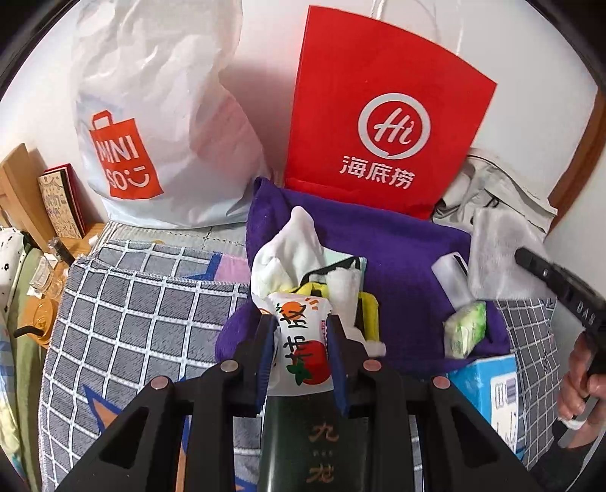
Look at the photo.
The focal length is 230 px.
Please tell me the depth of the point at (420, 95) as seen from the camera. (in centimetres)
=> roughly 17.3 centimetres
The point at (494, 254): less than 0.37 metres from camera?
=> yes
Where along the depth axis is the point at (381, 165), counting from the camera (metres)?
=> roughly 0.255 metres
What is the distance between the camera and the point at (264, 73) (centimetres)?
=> roughly 24.4 centimetres
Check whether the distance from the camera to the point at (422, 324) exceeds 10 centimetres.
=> yes
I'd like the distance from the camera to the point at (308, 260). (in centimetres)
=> roughly 22.7 centimetres
